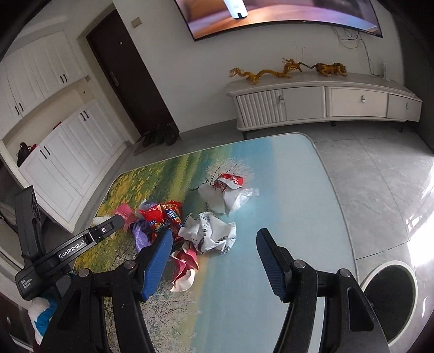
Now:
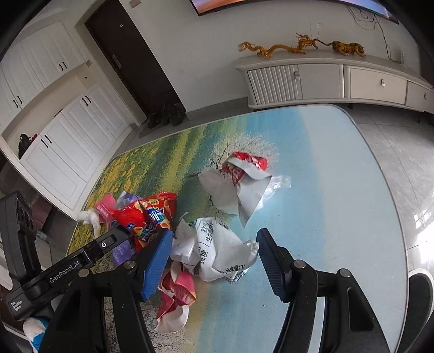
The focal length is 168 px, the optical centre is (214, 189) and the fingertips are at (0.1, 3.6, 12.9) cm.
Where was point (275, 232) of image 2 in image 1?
[250, 224]
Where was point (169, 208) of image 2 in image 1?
[178, 211]
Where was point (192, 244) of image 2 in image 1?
[198, 227]
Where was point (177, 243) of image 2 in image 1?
[187, 228]
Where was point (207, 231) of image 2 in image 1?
[206, 220]
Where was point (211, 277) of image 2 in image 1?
[209, 246]
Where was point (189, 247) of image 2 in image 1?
[196, 228]
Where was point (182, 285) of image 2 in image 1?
[191, 255]
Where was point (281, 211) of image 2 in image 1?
[253, 210]
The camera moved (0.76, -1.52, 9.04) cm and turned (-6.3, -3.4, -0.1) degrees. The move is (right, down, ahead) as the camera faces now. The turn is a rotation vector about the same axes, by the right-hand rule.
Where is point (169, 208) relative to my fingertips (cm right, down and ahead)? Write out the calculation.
In image 1: (178, 211)
Lens distortion: small
Without the rotation = (178, 211) rotated by (6.3, 3.4, 0.1) degrees = (189, 192)
Shift in x = 189 − 169 = 20 px
Pixels from centre = 189 − 214 = -25 px
Depth = (focal length × move right − pixels from centre × move ahead) ÷ shift = (168 × 0.76 − (-25) × 9.04) ÷ 20 = (127.68 − (-226)) ÷ 20 = 353.68 ÷ 20 = 17.7 cm
Right of the camera = (x − centre x) × depth ÷ focal length = (169 − 214) × 17.7 ÷ 168 = -4.7 cm
Down from the camera = (y − centre y) × depth ÷ focal length = (208 − 189) × 17.7 ÷ 168 = 2.0 cm
Offset = (right, down, depth) − fingertips = (-4.7, 2.0, 17.7) − (0.1, 3.6, 12.9) = (-4.8, -1.6, 4.8) cm
Would closing now pinch that exact spot? no
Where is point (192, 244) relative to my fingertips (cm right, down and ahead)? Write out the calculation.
In image 1: (198, 227)
Lens distortion: small
Without the rotation = (198, 227) rotated by (6.3, 3.4, 0.1) degrees = (208, 208)
Shift in y = 208 − 244 = -36 px
Pixels from centre = 208 − 189 = 19 px
Depth = (focal length × move down − pixels from centre × move ahead) ÷ shift = (168 × (-1.52) − 19 × 9.04) ÷ (-36) = (-255.36 − 171.76) ÷ (-36) = -427.12 ÷ (-36) = 11.9 cm
Right of the camera ≈ -1.6 cm
Down from the camera ≈ 4.1 cm
Offset = (right, down, depth) − fingertips = (-1.6, 4.1, 11.9) − (0.1, 3.6, 12.9) = (-1.7, 0.5, -1.0) cm
Would closing now pinch that exact spot? yes
